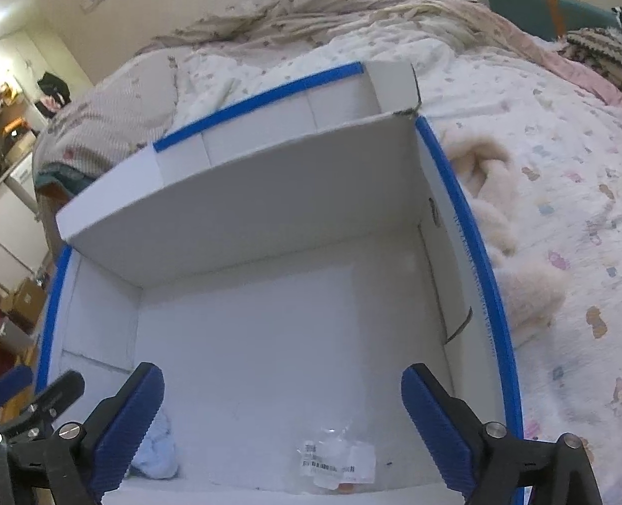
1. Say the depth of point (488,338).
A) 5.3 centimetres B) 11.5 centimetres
B
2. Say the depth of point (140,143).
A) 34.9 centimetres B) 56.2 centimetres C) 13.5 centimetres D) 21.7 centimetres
B
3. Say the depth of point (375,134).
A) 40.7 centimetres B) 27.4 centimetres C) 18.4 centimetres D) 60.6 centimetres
C
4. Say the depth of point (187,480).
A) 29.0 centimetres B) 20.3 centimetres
B
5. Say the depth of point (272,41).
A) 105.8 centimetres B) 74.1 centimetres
A
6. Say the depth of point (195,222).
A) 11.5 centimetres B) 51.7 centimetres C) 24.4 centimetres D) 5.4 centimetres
C
